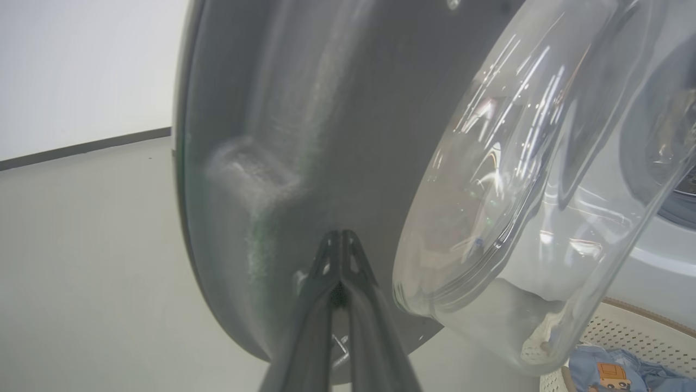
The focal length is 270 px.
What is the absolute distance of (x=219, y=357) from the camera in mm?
544

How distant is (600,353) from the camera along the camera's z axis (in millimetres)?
464

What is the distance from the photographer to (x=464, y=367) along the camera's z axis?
0.48 meters

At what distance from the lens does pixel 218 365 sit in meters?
0.53

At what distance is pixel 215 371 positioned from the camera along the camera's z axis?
524 millimetres

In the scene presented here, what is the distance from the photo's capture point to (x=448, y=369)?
1.588 ft

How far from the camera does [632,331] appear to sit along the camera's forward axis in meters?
0.44
